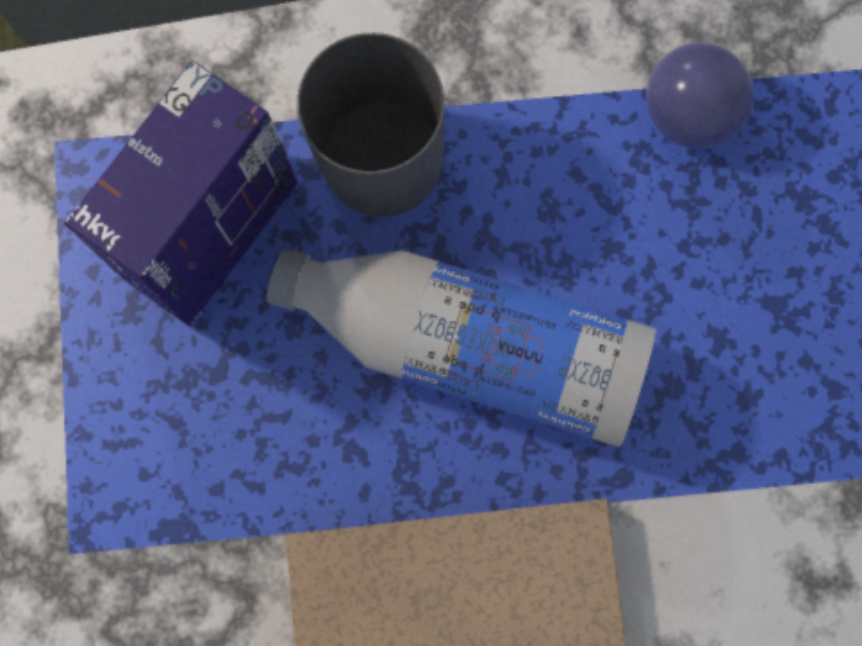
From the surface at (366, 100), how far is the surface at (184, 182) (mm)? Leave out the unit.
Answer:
165
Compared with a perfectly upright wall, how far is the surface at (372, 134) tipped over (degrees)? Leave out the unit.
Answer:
90
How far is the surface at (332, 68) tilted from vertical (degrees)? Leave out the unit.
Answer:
1
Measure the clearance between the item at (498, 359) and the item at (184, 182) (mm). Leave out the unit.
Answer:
23
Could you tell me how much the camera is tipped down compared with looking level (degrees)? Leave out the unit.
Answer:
80
